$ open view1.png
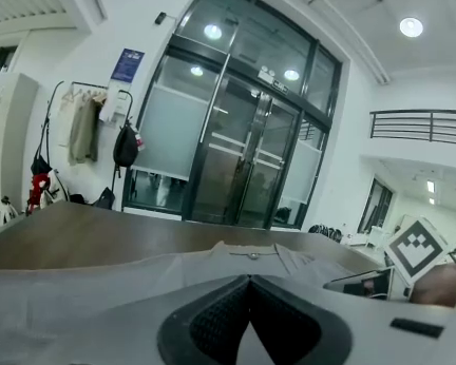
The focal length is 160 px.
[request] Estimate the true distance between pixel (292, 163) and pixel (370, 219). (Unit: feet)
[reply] about 13.6 feet
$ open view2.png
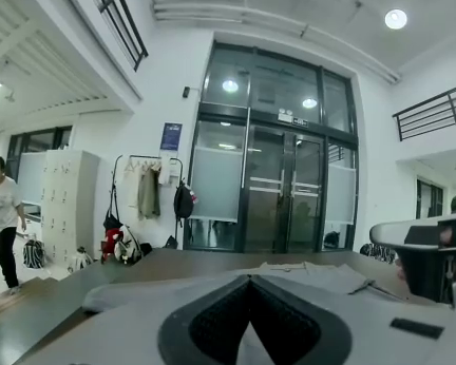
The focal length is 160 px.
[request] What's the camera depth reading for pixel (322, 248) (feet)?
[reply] about 8.9 feet
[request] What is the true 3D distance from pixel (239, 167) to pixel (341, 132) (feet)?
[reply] about 7.8 feet
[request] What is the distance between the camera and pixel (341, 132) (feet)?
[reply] about 9.4 feet
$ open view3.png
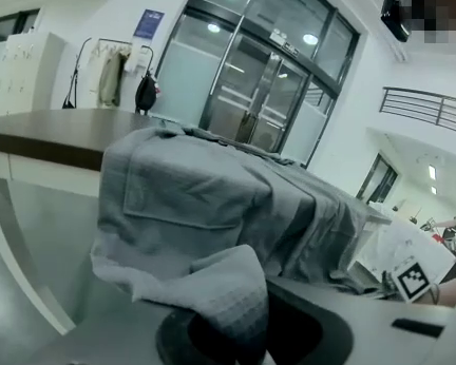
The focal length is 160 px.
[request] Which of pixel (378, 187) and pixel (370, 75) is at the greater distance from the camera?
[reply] pixel (378, 187)
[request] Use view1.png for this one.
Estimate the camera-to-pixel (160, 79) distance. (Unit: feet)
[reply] about 6.8 feet
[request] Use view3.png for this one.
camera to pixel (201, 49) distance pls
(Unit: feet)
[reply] about 7.2 feet
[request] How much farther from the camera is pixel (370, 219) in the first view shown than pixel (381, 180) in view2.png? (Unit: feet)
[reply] 5.4 feet
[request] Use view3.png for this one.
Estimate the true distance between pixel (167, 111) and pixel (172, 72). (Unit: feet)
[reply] about 2.1 feet
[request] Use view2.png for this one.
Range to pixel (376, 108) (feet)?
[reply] about 9.0 feet
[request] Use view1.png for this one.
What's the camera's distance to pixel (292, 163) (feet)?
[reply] about 9.8 feet
